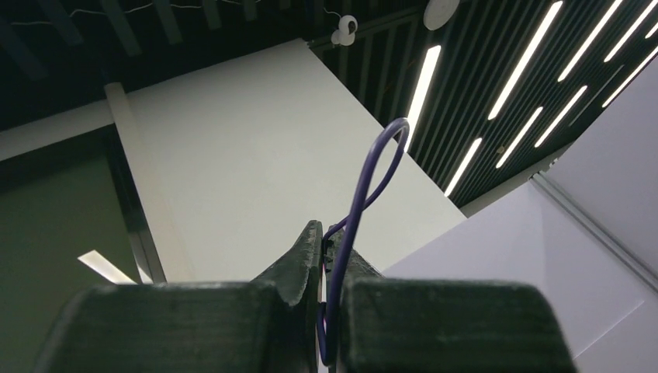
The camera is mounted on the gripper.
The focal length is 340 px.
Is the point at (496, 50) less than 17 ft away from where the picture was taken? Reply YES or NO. YES.
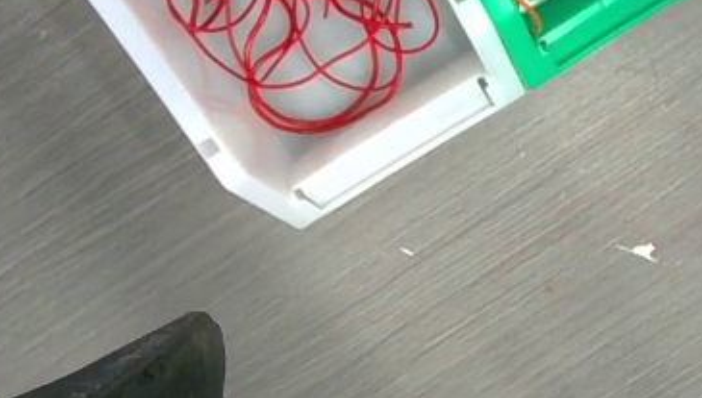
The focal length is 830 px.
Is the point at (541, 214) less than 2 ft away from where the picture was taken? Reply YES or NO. YES.
